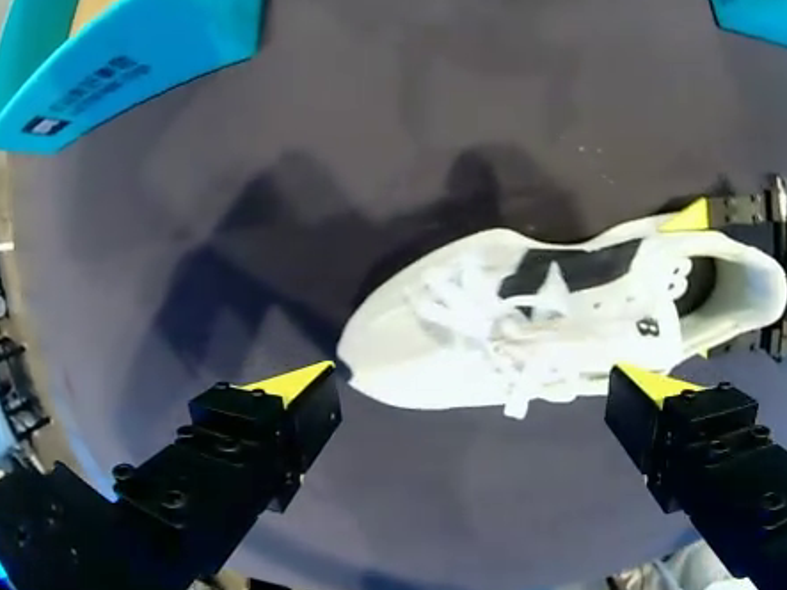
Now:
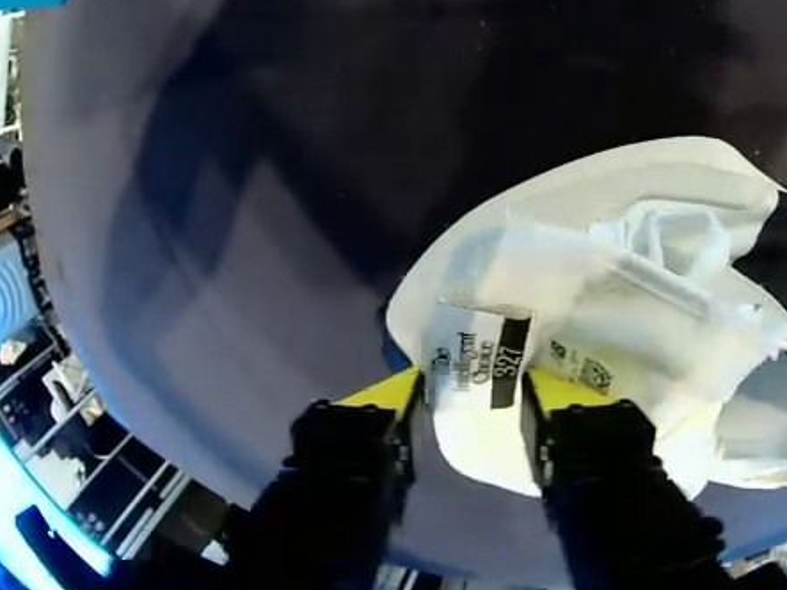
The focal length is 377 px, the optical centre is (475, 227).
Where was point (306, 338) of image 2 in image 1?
hidden
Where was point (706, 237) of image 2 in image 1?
[477, 283]
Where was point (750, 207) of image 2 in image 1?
[503, 262]
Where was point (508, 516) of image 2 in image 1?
[463, 512]
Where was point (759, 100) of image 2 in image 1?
[524, 197]
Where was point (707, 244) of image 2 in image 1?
[478, 286]
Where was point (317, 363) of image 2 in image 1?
hidden
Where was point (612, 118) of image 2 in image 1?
[435, 233]
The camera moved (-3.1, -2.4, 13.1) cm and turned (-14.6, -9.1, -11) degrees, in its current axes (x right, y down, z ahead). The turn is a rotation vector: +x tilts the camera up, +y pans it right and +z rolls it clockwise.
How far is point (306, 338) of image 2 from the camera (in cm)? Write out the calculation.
In image 1: hidden, so can't triangulate
Depth ≈ 18.6 cm
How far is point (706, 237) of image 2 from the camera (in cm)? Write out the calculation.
In image 1: (477, 283)
Lens distortion: too large to triangulate
Depth ≈ 9.6 cm
